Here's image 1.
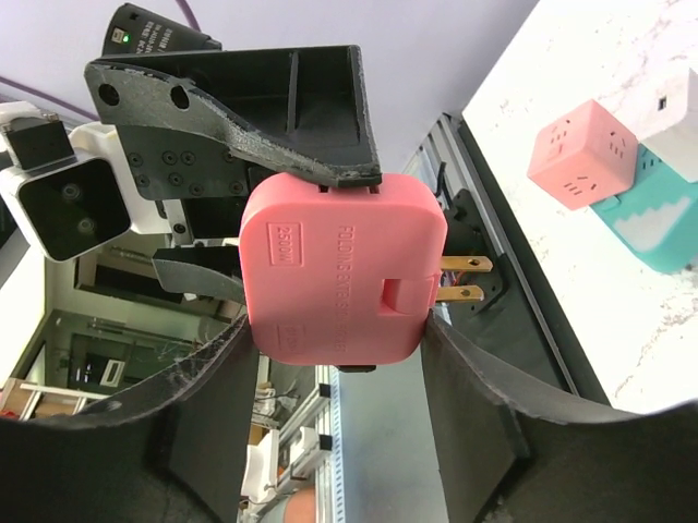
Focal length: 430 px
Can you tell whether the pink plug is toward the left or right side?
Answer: Right
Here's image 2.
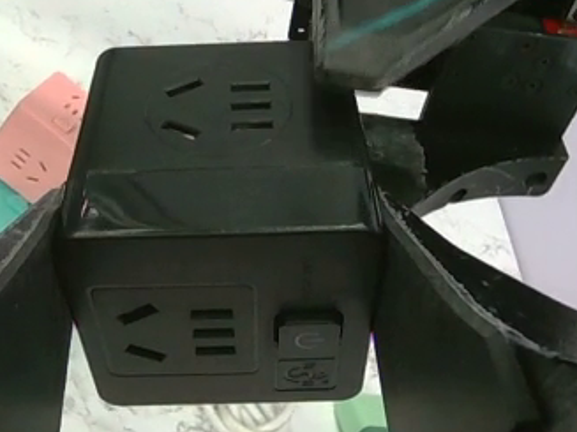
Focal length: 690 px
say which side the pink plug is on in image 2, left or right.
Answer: Left
